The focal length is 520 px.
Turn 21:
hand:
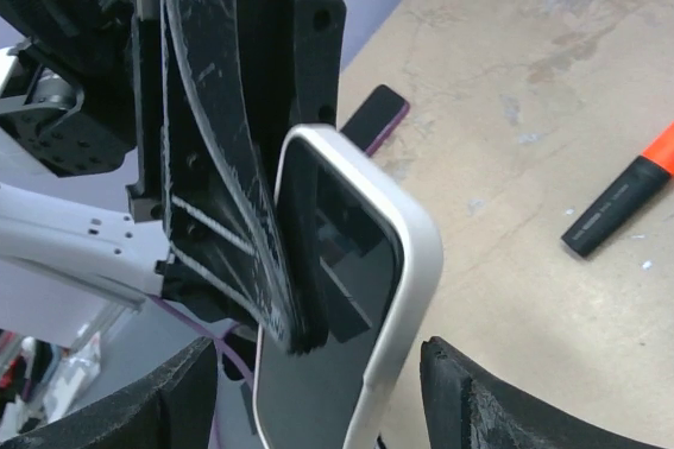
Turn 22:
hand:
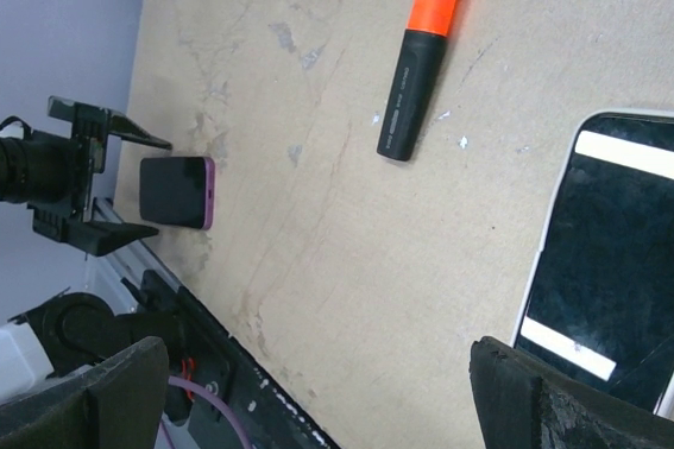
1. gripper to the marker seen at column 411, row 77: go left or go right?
Right.
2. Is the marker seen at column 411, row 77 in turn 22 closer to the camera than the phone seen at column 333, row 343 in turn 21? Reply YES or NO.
NO.
